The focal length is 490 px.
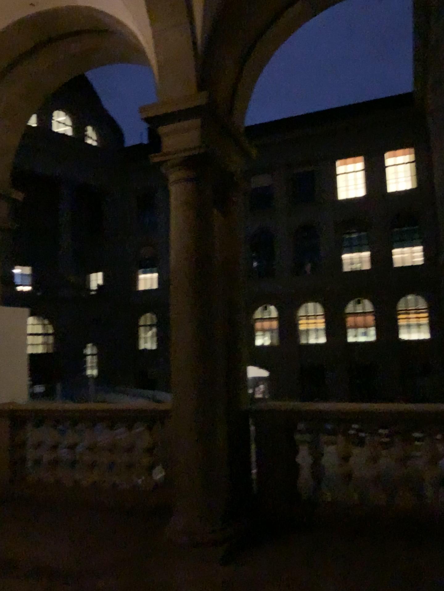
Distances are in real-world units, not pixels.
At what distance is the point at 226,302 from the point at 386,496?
6.74 ft

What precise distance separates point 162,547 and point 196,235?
2.40 meters

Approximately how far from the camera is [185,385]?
150 inches

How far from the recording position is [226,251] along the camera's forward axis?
4496mm

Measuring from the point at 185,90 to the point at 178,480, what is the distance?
3178 mm

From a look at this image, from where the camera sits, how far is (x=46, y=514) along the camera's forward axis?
4.62m

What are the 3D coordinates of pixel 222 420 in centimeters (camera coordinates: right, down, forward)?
(1, 111, 418)

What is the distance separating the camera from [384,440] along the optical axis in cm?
402

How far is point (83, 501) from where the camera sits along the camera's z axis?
16.4 ft

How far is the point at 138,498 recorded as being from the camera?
4.96 m

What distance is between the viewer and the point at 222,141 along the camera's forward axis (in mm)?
4395

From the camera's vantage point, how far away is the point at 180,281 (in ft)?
12.8

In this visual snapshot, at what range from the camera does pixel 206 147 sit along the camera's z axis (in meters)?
4.09

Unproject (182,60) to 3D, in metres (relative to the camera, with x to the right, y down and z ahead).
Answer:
(-0.31, -1.87, 4.02)

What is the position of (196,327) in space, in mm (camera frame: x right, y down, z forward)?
(-190, 302, 3848)
